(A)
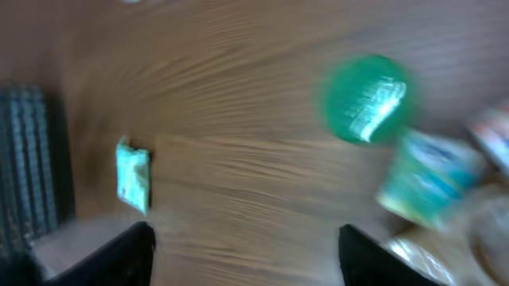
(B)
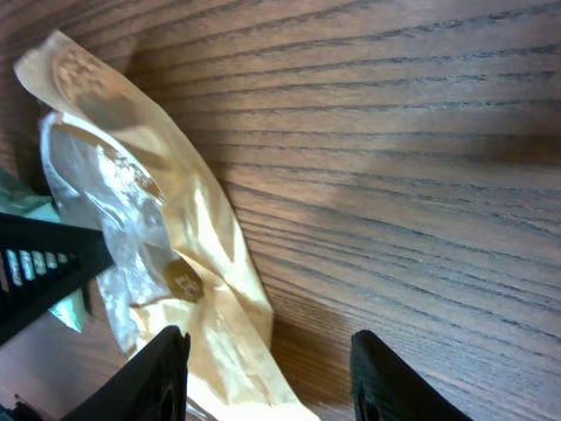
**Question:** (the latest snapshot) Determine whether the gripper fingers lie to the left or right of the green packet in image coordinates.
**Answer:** right

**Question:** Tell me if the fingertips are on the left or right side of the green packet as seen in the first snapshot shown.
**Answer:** left

